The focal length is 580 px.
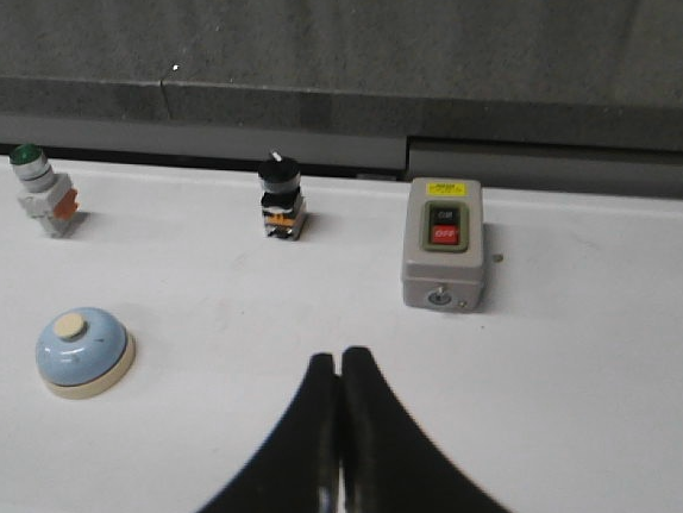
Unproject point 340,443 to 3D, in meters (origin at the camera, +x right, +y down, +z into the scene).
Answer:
(0.000, 0.028, 0.088)

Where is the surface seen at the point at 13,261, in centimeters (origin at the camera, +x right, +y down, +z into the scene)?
(-27.9, 0.4, 50.0)

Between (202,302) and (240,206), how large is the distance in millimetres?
117

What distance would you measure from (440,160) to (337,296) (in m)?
0.177

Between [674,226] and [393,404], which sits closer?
[393,404]

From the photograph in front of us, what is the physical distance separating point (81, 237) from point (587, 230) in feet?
1.446

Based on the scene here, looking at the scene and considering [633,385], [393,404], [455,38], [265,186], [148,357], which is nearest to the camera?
[393,404]

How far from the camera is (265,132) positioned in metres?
0.557

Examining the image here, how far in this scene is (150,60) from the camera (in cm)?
54.7

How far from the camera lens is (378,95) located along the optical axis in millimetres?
491

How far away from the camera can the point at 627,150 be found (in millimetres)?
508

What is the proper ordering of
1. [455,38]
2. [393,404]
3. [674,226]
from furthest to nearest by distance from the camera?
[455,38] → [674,226] → [393,404]

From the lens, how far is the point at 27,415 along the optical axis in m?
0.395

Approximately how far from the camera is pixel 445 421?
0.383m

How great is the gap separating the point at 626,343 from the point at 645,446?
79 mm

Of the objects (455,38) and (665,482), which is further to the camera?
(455,38)

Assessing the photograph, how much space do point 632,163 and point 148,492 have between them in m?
0.459

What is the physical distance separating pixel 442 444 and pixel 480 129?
26.4 cm

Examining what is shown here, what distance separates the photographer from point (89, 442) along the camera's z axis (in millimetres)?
381

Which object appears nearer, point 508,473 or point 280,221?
point 508,473

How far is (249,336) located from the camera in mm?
438

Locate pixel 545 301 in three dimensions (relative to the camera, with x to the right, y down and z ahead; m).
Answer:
(0.155, 0.034, 0.450)

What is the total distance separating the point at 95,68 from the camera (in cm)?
53.9
